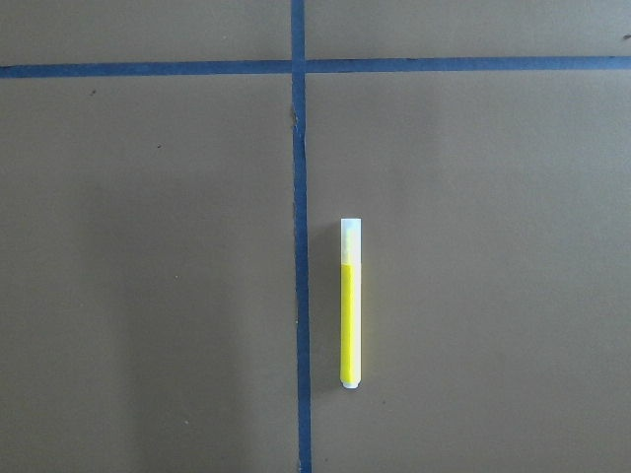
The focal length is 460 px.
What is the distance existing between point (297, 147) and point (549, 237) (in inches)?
8.45

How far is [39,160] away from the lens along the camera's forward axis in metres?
0.355

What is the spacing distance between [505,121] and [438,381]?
0.215 m

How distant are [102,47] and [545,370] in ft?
1.428

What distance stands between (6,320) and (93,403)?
0.095 m

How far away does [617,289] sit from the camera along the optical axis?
369mm

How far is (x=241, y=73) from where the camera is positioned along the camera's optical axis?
1.163 ft

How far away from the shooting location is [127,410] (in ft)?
1.198

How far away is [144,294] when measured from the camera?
1.185ft

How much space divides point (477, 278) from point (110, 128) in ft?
1.026

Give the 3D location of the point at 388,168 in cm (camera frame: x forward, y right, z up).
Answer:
(36.0, 5.7, 5.2)

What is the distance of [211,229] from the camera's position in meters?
0.360

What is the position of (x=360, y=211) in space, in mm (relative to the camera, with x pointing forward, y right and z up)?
(362, 35, 19)

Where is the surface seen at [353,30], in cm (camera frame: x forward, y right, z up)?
(35.4, 2.9, 15.9)

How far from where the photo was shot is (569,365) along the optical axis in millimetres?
371

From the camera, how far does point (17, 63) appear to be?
0.351 meters

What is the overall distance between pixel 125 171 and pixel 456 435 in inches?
13.35

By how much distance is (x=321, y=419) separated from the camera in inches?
14.52
